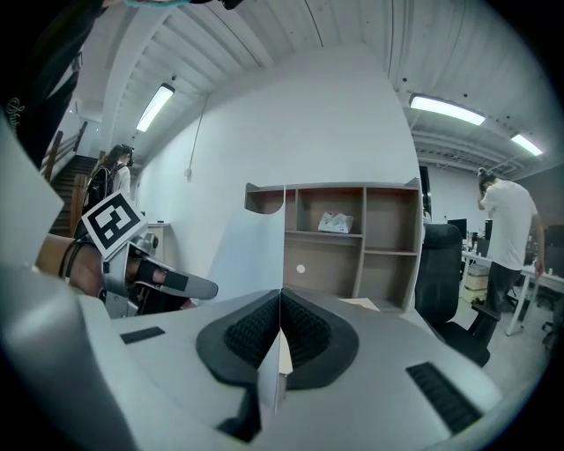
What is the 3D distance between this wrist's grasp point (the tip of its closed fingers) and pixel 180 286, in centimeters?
11.7

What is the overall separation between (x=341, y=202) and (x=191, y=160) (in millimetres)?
1603

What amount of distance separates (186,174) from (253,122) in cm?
95.3

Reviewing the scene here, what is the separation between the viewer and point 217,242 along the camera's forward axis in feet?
3.485

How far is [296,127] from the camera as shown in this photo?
76.7 cm

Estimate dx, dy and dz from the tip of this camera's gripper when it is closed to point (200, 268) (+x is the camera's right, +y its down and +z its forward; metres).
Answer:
(-0.803, 0.375, 1.075)

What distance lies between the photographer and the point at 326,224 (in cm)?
60.1

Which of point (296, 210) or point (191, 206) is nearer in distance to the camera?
point (296, 210)

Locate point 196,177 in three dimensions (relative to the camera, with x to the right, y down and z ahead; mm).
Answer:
(-896, -506, 1216)

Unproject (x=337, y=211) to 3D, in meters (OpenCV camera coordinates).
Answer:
(0.296, -0.073, 0.675)

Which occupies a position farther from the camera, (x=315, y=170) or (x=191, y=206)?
(x=191, y=206)

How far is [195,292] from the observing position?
14.2 centimetres

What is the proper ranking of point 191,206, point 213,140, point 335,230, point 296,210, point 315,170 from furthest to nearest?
point 191,206 > point 213,140 > point 315,170 > point 296,210 > point 335,230

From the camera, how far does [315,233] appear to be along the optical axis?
0.594 meters

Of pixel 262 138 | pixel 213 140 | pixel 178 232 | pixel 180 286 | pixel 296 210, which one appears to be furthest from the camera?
pixel 178 232

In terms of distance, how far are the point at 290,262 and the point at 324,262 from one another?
0.203 meters

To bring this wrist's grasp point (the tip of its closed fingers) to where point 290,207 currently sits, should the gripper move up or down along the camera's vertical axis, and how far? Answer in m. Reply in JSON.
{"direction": "up", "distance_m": 0.159}

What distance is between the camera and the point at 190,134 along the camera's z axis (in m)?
1.331

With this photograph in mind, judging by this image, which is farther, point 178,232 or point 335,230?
point 178,232

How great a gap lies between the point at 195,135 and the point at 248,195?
1.375m

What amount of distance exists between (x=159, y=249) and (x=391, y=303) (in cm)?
253.5

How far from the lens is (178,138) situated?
1495 mm

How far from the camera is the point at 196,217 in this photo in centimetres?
119.3

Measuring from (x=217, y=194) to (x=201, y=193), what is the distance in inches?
10.05

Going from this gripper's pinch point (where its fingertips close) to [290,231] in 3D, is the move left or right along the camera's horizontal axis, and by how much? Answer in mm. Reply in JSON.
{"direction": "right", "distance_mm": 51}

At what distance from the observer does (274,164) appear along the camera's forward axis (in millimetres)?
834

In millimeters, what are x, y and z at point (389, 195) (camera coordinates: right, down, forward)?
(546, -150, 559)
